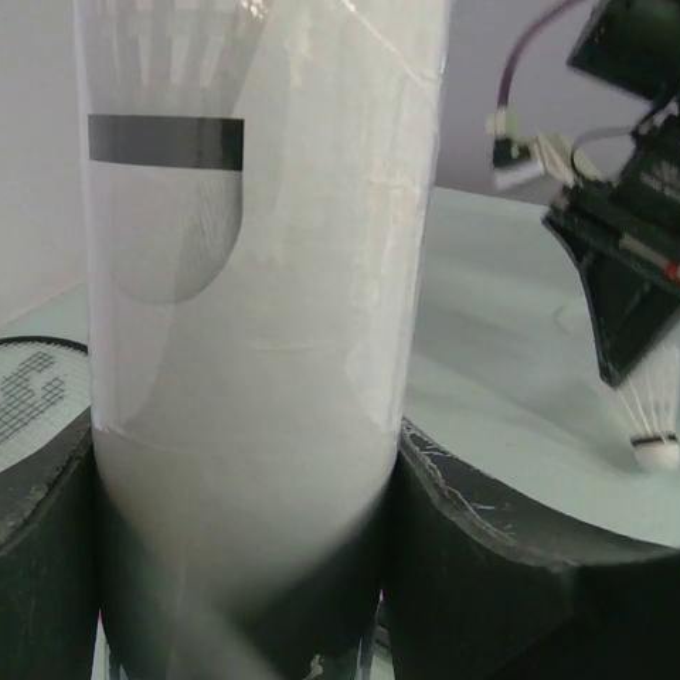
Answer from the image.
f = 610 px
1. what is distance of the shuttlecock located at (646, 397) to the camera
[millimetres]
About 396 mm.
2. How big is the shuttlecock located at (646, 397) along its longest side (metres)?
About 0.073 m.
